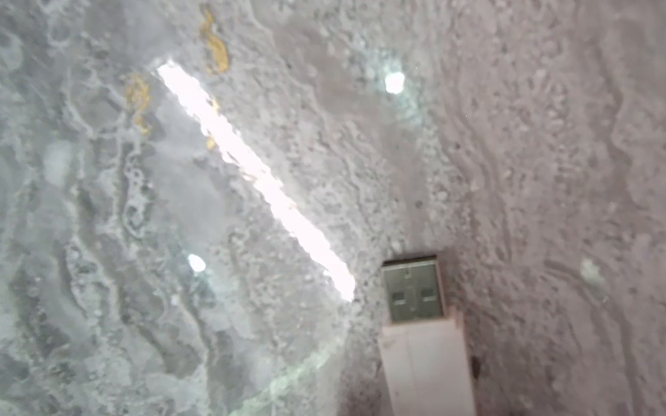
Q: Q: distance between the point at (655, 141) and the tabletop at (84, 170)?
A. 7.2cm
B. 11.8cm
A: B.
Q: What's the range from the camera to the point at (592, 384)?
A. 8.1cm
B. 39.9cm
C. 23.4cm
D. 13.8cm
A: A.
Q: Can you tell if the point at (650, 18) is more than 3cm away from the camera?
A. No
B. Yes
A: B.
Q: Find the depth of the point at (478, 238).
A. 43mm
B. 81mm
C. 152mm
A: B.
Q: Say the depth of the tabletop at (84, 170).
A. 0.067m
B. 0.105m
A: B.
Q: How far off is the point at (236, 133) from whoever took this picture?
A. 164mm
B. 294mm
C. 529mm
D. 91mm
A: D.
